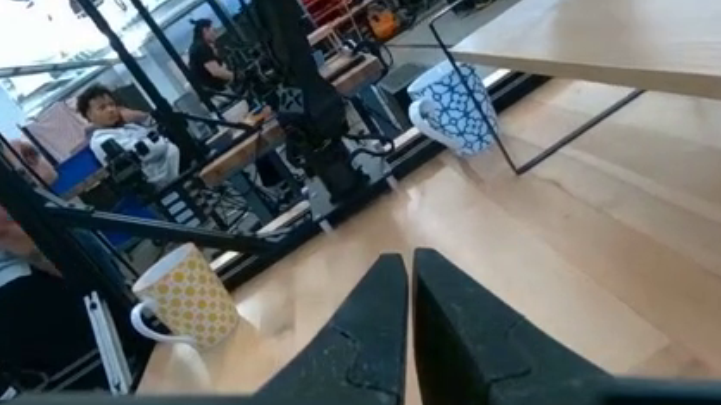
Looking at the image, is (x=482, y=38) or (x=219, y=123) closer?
(x=482, y=38)

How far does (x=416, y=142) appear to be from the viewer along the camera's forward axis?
0.810 metres

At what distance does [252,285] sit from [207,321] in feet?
0.375

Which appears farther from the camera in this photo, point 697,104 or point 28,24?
point 28,24

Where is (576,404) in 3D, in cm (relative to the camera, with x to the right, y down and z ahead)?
(1.7, 1.6, 4.4)

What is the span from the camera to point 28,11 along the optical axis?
161.92 inches

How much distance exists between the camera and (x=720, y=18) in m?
0.248

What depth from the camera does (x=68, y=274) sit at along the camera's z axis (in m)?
0.739

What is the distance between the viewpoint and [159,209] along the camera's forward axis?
224.0cm

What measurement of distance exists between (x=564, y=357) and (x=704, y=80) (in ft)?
0.647

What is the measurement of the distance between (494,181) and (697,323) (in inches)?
12.24

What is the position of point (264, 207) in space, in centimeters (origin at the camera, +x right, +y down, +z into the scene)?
(-38.6, 2.0, 224.3)

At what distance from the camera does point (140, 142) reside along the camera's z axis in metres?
2.454

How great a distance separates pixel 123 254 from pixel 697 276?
0.730m

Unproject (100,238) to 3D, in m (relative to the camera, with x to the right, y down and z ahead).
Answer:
(-0.364, 0.050, 0.775)

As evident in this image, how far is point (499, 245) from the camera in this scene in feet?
1.599

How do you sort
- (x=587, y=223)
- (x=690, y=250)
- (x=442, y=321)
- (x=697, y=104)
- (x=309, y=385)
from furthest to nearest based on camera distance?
(x=697, y=104) > (x=587, y=223) > (x=690, y=250) > (x=442, y=321) > (x=309, y=385)

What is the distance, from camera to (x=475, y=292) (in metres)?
0.085

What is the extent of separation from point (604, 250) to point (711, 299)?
9.3 cm

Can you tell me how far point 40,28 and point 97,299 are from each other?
13.917 feet

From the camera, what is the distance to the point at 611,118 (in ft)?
1.870

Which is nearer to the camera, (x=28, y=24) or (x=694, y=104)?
(x=694, y=104)

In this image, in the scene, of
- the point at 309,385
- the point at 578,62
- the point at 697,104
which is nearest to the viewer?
the point at 309,385
